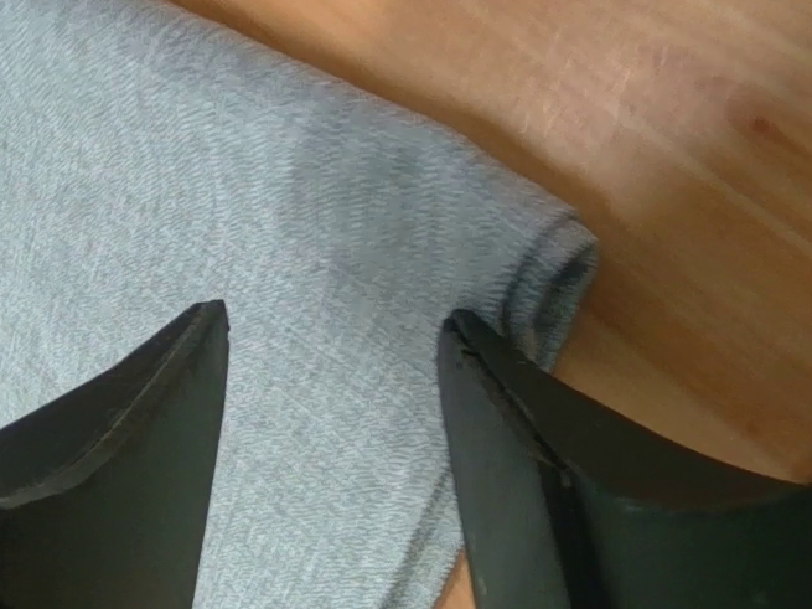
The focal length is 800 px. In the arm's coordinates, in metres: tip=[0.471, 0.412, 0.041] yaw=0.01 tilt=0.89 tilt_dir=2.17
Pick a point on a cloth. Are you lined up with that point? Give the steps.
Cloth: pixel (115, 168)
Going straight down, the gripper lands at: (371, 306)
Gap right in the image ≈ -0.075 m
Gap up in the image ≈ 0.024 m
Image right, in the arm's axes = (cos(yaw), sin(yaw)) = (cos(0.01), sin(0.01)) = (1.000, 0.010)
Image up, in the arm's axes = (-sin(yaw), cos(yaw)) = (-0.010, 1.000)
Move = gap right × image right + gap up × image up = -0.075 × (1.000, 0.010) + 0.024 × (-0.010, 1.000) = (-0.075, 0.023) m
Goal = tip + move = (0.471, 0.412) + (-0.075, 0.023) = (0.396, 0.435) m
Distance to move = √((-0.075)² + 0.023²) = 0.078 m
Lined up (within 0.02 m)? 0.078 ≥ 0.02, so no
